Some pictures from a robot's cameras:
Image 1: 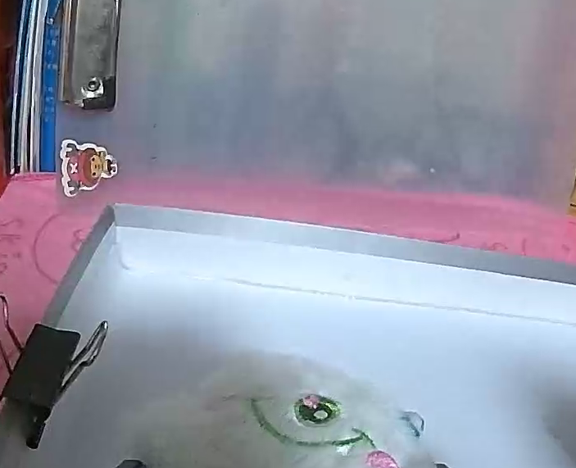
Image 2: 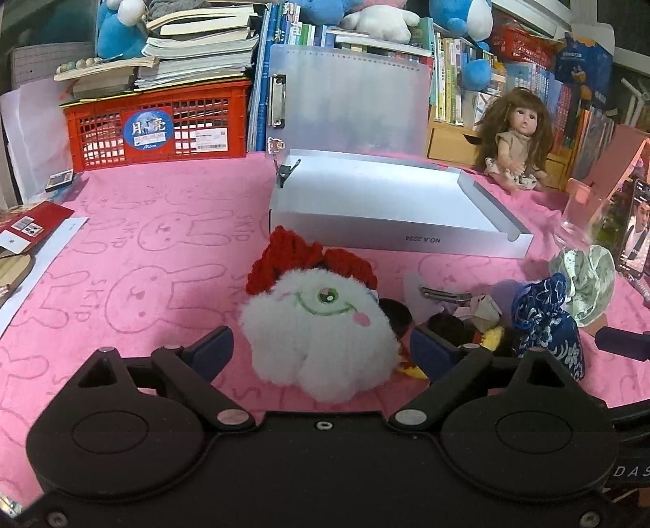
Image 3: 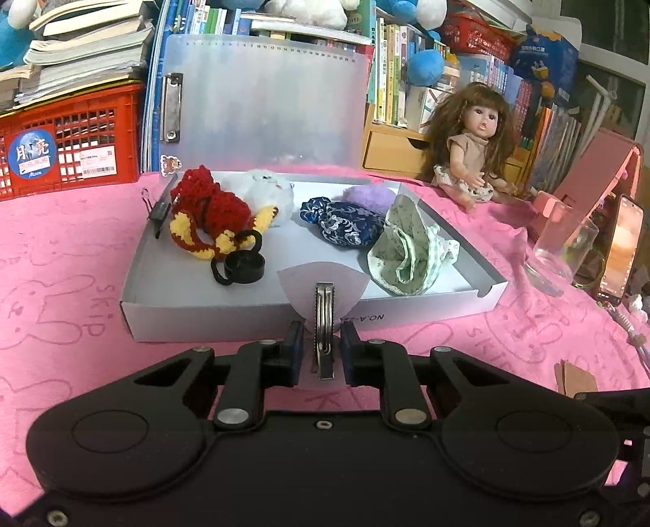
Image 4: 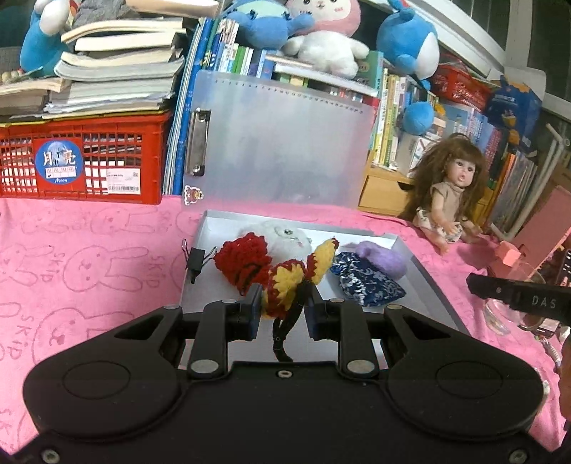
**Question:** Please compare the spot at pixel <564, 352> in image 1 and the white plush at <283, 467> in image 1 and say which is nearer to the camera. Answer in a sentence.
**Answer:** The white plush at <283, 467> in image 1 is closer to the camera.

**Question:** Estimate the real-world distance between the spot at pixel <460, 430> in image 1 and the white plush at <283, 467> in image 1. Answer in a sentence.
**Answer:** My estimate is 4.0 inches.

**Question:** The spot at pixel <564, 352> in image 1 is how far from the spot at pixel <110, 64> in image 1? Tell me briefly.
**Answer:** Close to 10.2 inches.

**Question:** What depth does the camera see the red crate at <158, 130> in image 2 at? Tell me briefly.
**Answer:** Maybe 18.3 inches.

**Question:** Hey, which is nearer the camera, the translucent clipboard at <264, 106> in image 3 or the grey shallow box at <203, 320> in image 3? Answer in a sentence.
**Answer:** The grey shallow box is closest.

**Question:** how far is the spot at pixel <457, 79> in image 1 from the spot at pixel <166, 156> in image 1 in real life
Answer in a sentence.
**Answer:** It comes to 7.0 inches.

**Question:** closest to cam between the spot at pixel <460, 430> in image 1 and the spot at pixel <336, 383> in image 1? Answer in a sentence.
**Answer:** The spot at pixel <336, 383> in image 1 is closer.

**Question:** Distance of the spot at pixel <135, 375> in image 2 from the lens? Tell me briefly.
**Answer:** Close to 3.0 inches.

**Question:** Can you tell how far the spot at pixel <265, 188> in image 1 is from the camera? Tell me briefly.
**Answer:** 13.7 inches, roughly.

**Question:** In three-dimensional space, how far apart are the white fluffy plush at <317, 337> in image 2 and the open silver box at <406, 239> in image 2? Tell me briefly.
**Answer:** Estimated: 6.8 inches.

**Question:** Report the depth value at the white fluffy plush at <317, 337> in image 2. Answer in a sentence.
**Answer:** The white fluffy plush at <317, 337> in image 2 sits about 6.1 inches away.

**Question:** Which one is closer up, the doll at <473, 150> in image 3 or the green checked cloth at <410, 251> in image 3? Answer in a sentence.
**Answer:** The green checked cloth is closest.

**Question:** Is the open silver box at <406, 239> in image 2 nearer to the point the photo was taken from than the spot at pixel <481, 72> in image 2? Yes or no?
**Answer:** yes

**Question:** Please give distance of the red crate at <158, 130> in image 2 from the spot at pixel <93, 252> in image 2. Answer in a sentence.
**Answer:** My estimate is 12.6 inches.

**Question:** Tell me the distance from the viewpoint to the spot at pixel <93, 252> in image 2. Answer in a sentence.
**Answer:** It's 9.9 inches away.

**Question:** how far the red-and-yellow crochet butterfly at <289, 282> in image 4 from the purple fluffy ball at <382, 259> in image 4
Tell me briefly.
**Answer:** ~8.5 inches

